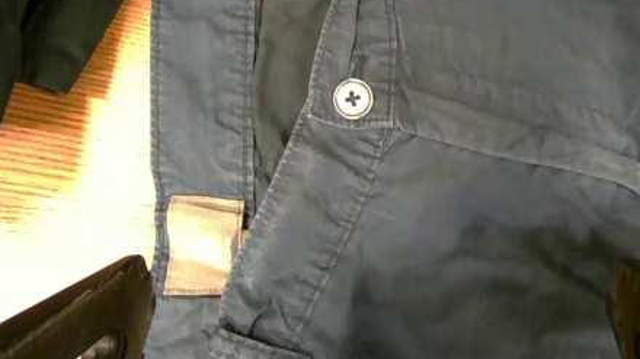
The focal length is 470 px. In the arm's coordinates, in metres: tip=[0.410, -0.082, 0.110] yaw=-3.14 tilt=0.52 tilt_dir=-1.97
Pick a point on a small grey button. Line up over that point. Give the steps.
Small grey button: at (352, 98)
Going straight down, the gripper lands at: (327, 199)
Error right in the picture ≈ 0.009 m
Error up in the picture ≈ 0.042 m
Picture right, in the arm's axes = (cos(yaw), sin(yaw)) = (cos(-3.14), sin(-3.14)) = (-1.000, -0.002)
Picture up, in the arm's axes = (-sin(yaw), cos(yaw)) = (0.002, -1.000)
Move = error right × picture right + error up × picture up = 0.009 × (-1.000, -0.002) + 0.042 × (0.002, -1.000) = (-0.009, -0.042) m
Goal = tip + move = (0.410, -0.082) + (-0.009, -0.042) = (0.401, -0.124) m
Distance to move = √((-0.009)² + (-0.042)²) = 0.043 m
Lined up to begin with (within 0.02 m)? 0.043 ≥ 0.02, so no
